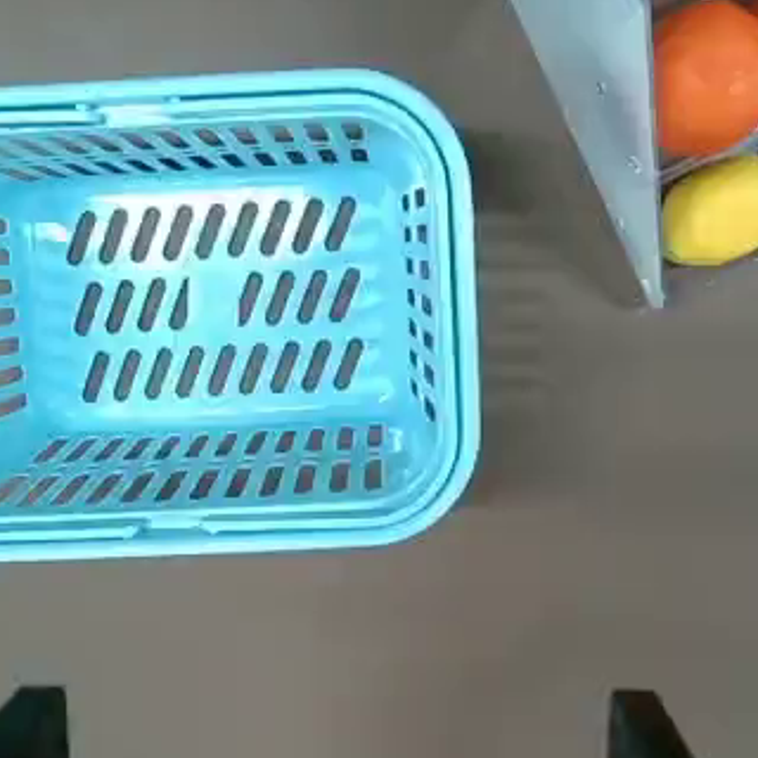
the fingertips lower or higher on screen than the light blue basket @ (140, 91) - lower
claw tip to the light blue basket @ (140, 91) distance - 0.359 m
